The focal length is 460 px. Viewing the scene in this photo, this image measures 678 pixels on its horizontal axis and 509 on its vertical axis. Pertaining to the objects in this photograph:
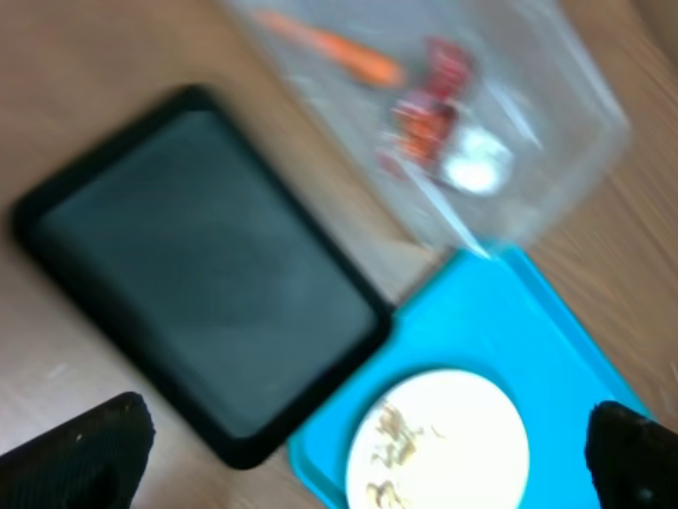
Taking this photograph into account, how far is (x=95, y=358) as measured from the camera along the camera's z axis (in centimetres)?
38.0

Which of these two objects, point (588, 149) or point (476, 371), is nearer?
point (588, 149)

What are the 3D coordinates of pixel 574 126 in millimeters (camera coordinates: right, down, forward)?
(220, -120, 414)

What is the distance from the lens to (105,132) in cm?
38.1

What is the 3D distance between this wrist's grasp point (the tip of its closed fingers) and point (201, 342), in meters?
0.327

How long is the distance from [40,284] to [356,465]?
0.303 metres

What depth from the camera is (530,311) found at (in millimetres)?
471

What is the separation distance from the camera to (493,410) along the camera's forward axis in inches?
17.57

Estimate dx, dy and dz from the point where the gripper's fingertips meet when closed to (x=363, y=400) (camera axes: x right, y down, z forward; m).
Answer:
(0.018, 0.103, 0.335)

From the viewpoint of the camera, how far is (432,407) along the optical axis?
43.6cm

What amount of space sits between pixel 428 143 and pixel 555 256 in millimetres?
197

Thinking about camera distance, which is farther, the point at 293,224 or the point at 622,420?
the point at 293,224

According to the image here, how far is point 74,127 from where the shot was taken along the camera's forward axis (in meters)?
0.376

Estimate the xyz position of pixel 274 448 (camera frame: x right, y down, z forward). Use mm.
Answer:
(-56, 172, 409)

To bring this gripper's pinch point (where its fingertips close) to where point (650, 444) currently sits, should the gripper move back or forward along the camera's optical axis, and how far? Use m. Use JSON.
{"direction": "back", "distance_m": 0.023}

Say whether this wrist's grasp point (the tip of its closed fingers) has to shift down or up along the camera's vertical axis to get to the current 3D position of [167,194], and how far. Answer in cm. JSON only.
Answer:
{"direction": "up", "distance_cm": 8.4}

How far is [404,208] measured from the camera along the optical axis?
42.9cm

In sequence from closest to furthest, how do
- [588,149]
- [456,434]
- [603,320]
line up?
1. [588,149]
2. [456,434]
3. [603,320]

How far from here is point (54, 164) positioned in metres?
0.373

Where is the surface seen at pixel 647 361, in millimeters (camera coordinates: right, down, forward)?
(362, 125, 511)

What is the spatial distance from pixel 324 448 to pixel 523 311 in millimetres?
242

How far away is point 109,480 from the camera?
0.085m

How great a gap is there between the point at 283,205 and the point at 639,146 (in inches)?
16.30

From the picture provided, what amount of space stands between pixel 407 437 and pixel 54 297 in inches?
12.74

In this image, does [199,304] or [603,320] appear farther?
[603,320]

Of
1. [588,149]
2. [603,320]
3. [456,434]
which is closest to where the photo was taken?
[588,149]

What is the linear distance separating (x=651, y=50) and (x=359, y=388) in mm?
507
